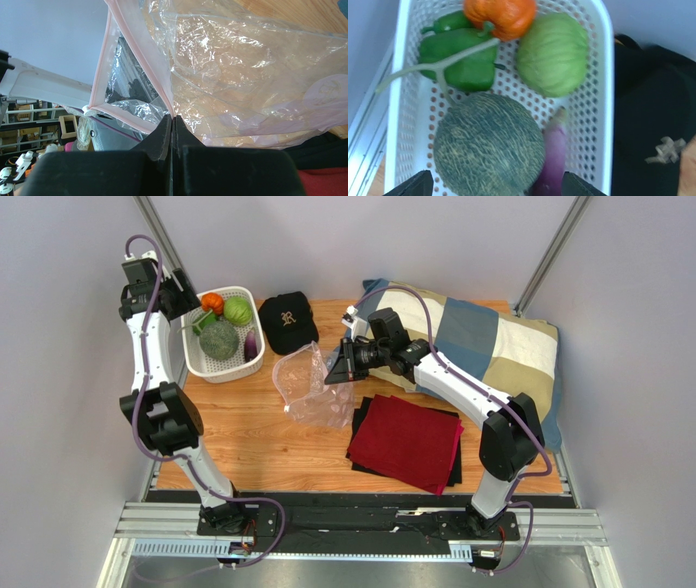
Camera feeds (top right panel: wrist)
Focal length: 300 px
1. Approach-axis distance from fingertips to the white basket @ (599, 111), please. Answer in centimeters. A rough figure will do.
about 18 centimeters
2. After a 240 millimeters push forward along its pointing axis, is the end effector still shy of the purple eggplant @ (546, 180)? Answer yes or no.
no
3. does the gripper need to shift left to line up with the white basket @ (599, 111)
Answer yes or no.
no
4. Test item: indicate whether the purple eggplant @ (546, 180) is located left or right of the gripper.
right
